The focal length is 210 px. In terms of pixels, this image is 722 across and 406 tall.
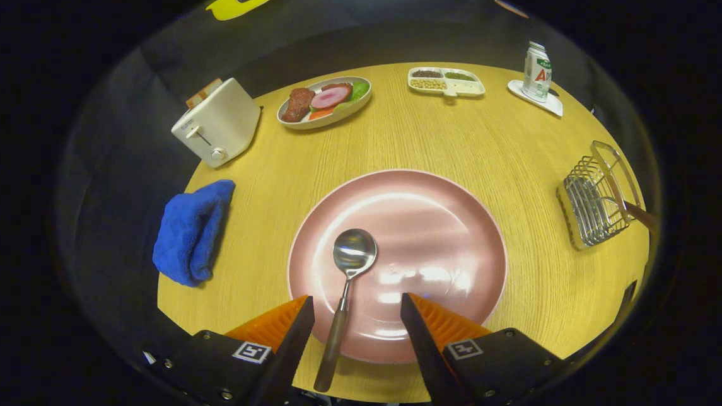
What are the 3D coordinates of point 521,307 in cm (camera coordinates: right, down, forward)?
(15.5, 10.9, 12.6)

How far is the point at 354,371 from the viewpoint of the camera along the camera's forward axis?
0.442 ft

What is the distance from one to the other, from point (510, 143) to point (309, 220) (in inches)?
11.21

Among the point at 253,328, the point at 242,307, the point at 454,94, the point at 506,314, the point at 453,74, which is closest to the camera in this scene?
the point at 253,328

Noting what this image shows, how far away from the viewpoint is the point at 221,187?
0.951 feet

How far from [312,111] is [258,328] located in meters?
0.38

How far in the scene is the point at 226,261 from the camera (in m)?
0.24

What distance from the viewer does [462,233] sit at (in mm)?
171

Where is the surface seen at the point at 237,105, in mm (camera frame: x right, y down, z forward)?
(-252, -238, 327)

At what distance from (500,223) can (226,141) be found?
1.457 ft

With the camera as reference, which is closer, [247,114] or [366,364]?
[366,364]

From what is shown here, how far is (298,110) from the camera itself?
13.36 inches

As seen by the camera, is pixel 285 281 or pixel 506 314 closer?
pixel 506 314

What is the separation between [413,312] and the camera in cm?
11.1

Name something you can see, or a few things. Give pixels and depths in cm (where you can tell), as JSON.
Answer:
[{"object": "brown handle", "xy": [640, 214]}, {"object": "milk carton", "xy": [536, 71]}, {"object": "wire cutlery holder", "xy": [593, 207]}, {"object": "blue cloth", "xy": [193, 232], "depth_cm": 21.3}, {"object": "divided tray", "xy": [446, 82], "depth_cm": 31.5}, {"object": "white toaster", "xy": [218, 122], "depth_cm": 27.7}]

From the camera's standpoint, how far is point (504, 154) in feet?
0.71

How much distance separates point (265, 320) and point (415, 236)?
149mm

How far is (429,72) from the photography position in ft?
1.17
